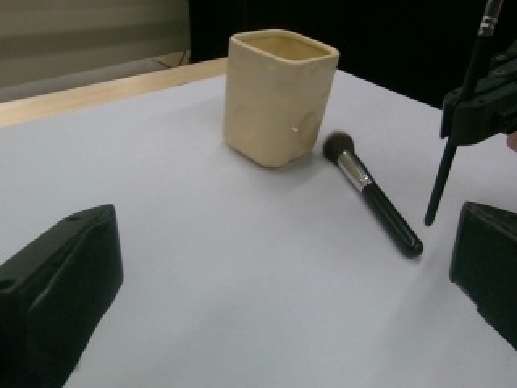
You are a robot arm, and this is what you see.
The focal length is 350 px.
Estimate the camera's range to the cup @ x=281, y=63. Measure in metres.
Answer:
0.276 m
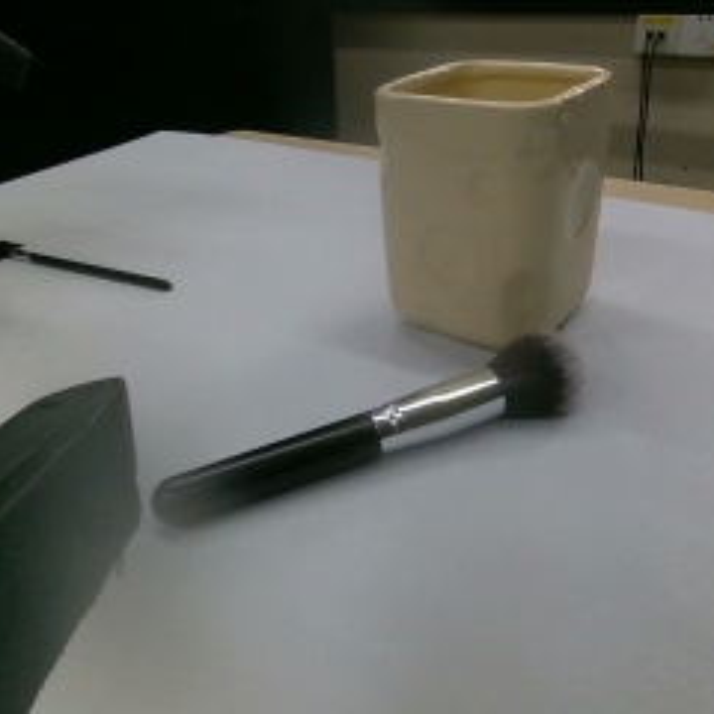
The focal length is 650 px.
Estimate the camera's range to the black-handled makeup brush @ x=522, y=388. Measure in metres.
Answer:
0.243 m
